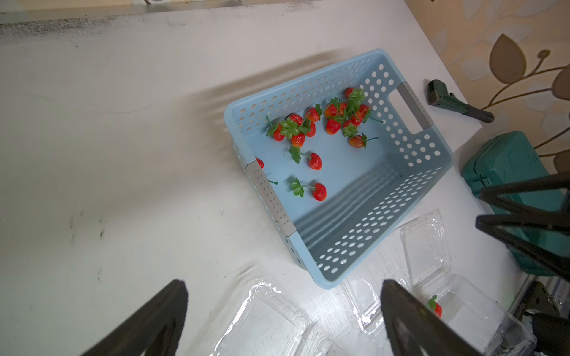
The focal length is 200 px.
Is the red strawberry at x=297, y=140 beyond where the jaws end up after a 130 millimetres advance along their pointing direction?
A: Yes B: No
Answer: A
Which way, and how far, should the hand shift sideways to be centered on the red strawberry at x=297, y=140?
A: left: 21 millimetres B: right: 21 millimetres
Answer: B
Looking at the image, how far left or right of the fingertips is the light blue perforated basket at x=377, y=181?
A: right: 165 millimetres B: left: 165 millimetres
Answer: A
